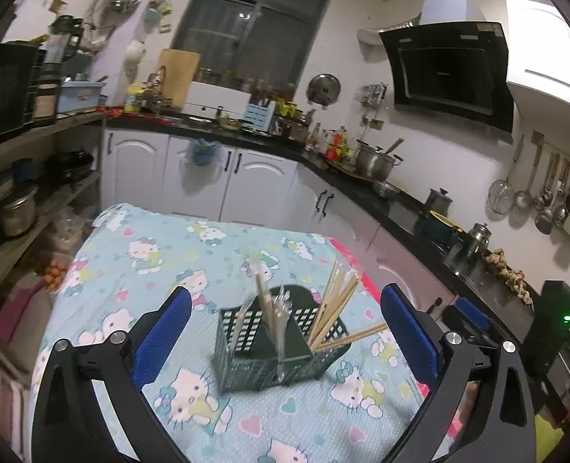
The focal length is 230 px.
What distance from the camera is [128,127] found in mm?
1009

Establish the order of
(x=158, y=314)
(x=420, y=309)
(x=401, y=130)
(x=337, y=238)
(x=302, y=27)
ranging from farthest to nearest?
(x=302, y=27) > (x=401, y=130) > (x=337, y=238) > (x=420, y=309) > (x=158, y=314)

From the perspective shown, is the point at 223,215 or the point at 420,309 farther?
the point at 223,215

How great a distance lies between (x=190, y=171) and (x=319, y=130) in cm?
115.2

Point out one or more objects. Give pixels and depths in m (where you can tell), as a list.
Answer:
- Hello Kitty cloth (162,258): 0.474 m
- black counter (403,209)
- dark green perforated utensil basket (245,348): 0.333 m

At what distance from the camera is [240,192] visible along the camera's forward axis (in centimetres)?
144.8

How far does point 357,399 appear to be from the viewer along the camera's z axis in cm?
31.2

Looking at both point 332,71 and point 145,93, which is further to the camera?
point 332,71

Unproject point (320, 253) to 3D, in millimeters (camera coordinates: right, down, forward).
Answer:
(111, 70, 722)

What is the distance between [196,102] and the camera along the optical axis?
1518mm

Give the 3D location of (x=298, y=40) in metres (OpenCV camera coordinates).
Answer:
(0.129, -1.680, 1.540)

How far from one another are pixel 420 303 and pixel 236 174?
1.197 meters

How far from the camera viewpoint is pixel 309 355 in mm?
274

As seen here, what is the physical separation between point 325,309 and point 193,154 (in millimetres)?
1152

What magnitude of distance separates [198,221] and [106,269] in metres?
0.328

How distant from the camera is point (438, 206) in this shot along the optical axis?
0.961 meters

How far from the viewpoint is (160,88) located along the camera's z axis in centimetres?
123.7

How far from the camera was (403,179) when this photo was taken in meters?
1.336
